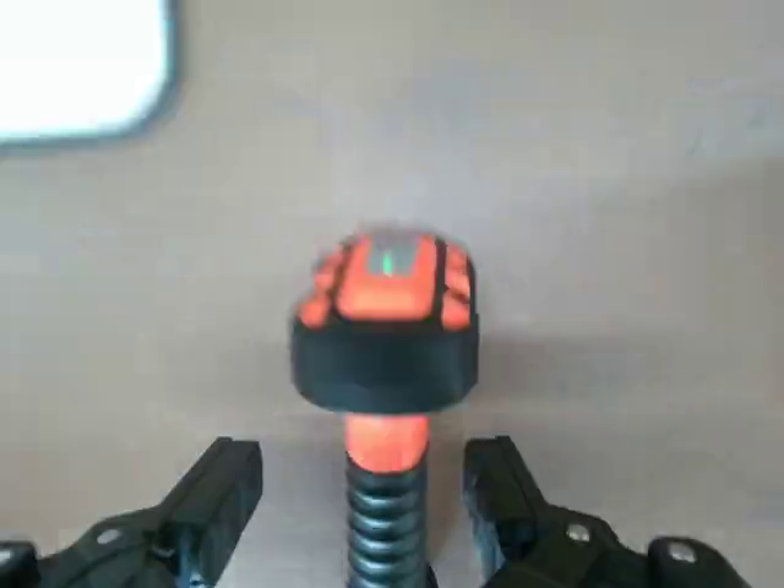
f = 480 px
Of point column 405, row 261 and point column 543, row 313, point column 543, row 313 is lower.
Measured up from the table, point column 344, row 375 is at ten centimetres.
